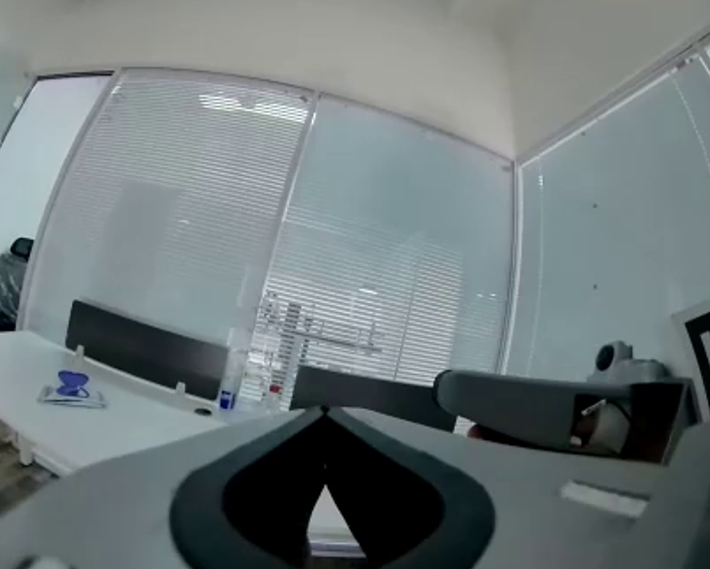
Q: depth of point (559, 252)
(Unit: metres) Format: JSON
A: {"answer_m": 1.151}
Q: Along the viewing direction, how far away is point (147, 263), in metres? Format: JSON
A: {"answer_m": 0.984}
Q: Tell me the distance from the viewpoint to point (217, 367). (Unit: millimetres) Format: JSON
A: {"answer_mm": 978}
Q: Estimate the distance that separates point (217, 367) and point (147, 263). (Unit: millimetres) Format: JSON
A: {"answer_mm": 572}
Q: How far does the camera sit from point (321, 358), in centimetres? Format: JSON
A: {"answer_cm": 112.1}
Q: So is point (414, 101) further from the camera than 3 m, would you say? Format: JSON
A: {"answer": false}
